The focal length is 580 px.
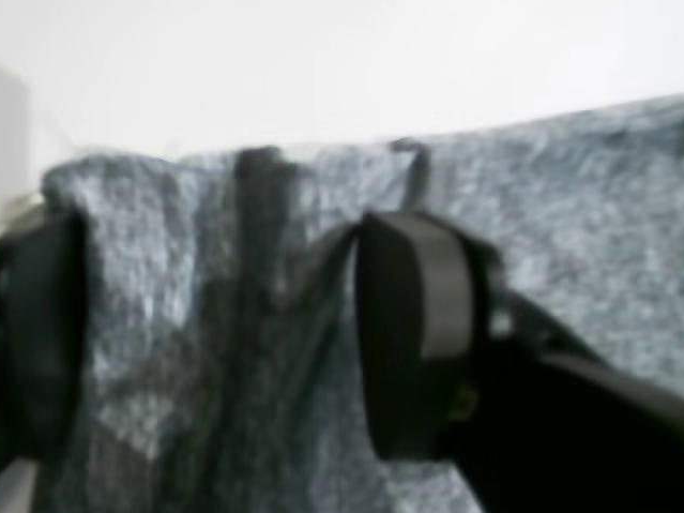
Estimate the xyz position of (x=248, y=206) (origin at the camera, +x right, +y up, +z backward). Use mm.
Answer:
(-19, 10, -115)

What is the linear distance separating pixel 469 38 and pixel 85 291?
106 mm

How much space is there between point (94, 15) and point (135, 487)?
0.316ft

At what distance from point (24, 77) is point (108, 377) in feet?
0.212

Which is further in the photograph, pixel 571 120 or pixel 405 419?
pixel 571 120

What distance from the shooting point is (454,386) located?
0.268 ft

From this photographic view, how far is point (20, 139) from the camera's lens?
111 millimetres

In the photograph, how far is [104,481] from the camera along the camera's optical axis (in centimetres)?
9.8

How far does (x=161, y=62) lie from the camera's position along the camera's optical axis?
12.2cm

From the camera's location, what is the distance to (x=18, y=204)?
0.109 meters

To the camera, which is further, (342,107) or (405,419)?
(342,107)

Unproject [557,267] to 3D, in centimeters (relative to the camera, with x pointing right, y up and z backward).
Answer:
(4.5, -0.3, -13.5)

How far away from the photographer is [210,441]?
0.353ft

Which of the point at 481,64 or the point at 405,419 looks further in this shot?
the point at 481,64

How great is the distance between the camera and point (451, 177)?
0.422ft

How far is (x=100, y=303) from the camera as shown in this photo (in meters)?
0.098

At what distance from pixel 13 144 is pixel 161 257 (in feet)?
0.134

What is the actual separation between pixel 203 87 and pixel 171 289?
1.86 inches

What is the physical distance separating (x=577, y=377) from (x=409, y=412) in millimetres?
22

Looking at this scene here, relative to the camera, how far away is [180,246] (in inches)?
4.21

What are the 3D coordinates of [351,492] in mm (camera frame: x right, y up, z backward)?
(2, -47, -114)
